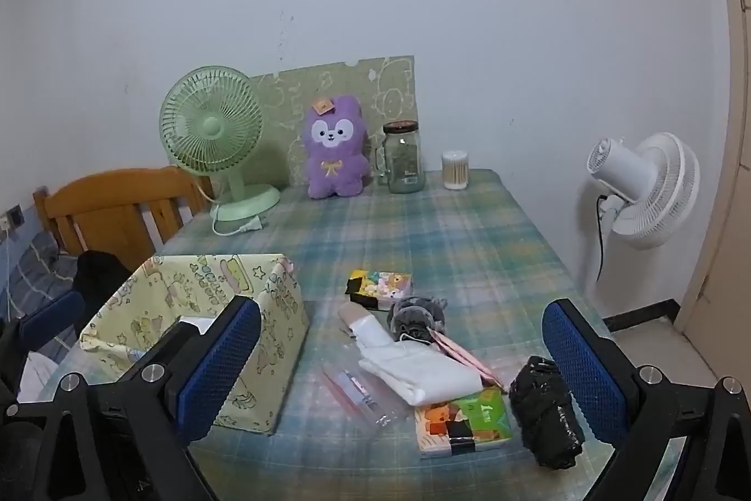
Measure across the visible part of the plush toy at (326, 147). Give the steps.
True size ~ 13.2 cm
Opposite edges: (305, 149), (364, 144)
Apparent size = sqrt((364 - 305)**2 + (149 - 144)**2) = 59 px
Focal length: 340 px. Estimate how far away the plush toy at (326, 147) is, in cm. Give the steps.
Distance = focal length * true size / apparent size = 340 * 13.2 / 59 = 76.1 cm
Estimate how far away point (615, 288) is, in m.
1.030
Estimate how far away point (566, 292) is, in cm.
37.9
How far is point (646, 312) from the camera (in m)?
1.099
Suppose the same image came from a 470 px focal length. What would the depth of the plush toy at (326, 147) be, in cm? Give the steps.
Distance = focal length * true size / apparent size = 470 * 13.2 / 59 = 105.2 cm
